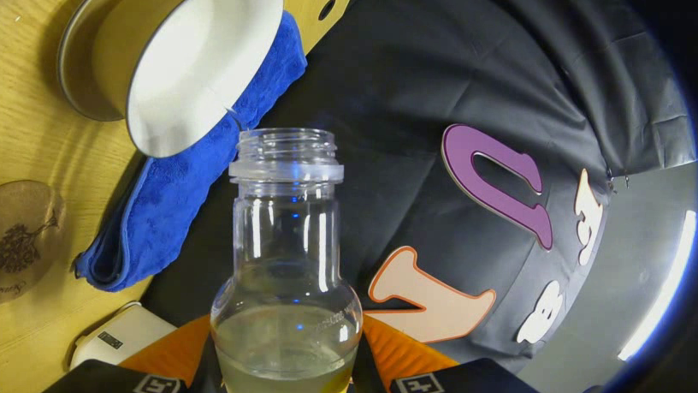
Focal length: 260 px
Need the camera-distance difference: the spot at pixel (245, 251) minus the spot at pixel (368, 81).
-428 millimetres
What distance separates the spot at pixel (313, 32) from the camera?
365 millimetres
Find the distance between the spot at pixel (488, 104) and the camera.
500 millimetres
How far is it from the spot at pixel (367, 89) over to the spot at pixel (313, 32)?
192 millimetres
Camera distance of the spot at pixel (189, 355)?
68 millimetres
